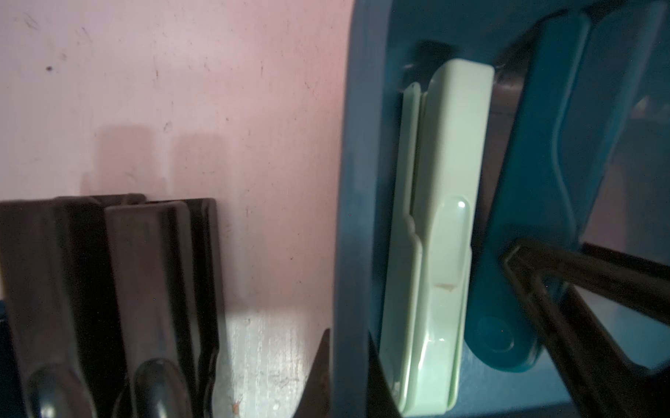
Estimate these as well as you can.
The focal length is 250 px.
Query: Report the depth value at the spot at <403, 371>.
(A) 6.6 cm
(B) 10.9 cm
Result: (B)
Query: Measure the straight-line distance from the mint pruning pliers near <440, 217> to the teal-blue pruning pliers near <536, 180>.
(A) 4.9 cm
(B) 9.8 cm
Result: (A)
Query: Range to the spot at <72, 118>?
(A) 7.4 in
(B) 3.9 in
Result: (B)
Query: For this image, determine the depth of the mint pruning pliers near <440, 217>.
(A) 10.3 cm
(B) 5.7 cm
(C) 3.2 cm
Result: (A)
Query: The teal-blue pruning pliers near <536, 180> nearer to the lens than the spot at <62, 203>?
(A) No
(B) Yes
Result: (A)
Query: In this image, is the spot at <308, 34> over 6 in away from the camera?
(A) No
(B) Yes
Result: (A)
